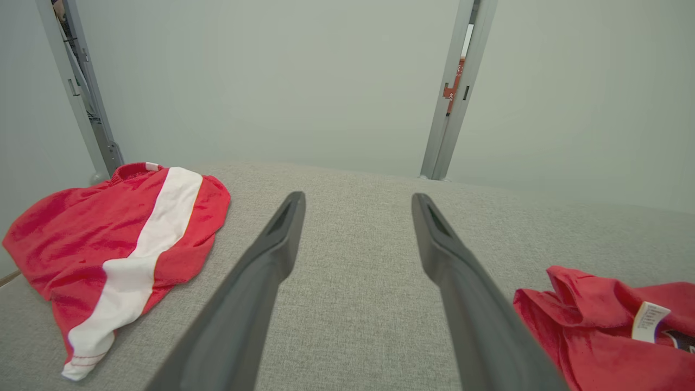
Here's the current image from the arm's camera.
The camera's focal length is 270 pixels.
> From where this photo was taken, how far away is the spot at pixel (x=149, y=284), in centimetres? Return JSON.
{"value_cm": 22.1}
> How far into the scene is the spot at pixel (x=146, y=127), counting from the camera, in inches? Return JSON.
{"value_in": 31.4}
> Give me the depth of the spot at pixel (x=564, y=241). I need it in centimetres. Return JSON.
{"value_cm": 32.7}
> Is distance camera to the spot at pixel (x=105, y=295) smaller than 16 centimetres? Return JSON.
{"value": false}
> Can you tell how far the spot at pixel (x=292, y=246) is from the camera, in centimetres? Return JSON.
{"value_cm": 8.4}
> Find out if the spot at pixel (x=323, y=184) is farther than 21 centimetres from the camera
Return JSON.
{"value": true}
